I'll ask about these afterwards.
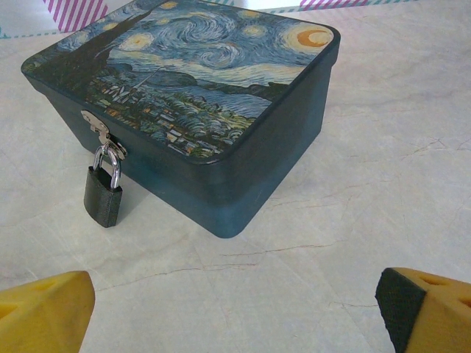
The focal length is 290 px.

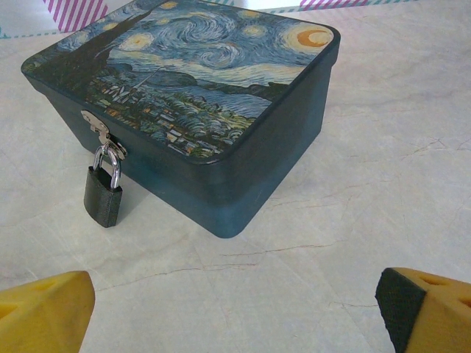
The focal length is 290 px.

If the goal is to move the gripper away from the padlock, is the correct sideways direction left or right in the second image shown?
right
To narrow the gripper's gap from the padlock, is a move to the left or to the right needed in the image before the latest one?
left
